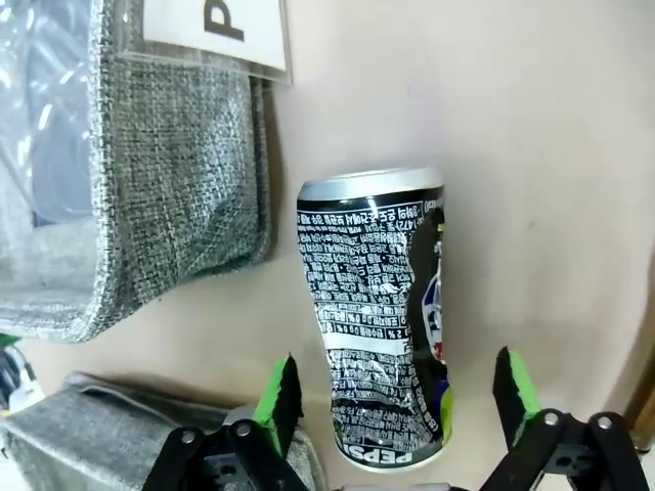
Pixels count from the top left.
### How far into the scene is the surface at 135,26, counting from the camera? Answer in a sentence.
The camera is 8 cm from the surface at 135,26.

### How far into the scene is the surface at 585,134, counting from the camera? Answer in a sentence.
The camera is 12 cm from the surface at 585,134.

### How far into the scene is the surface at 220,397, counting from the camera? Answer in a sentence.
The camera is 20 cm from the surface at 220,397.

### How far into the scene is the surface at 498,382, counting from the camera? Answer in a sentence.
The camera is 12 cm from the surface at 498,382.

